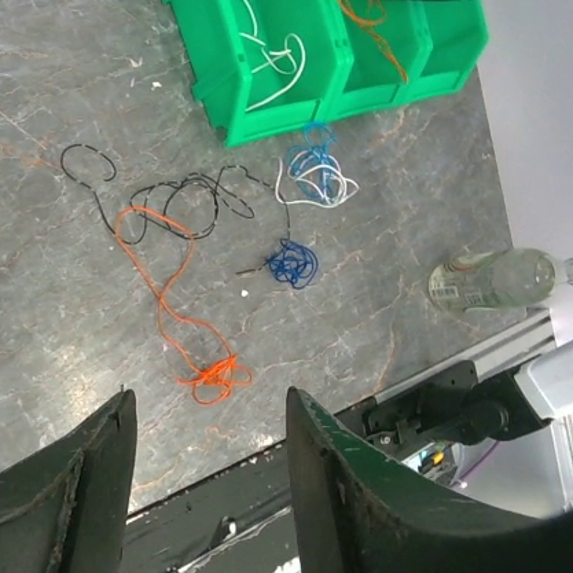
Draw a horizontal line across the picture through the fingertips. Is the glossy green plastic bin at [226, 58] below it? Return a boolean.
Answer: false
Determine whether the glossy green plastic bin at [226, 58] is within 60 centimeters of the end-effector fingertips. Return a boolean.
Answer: true
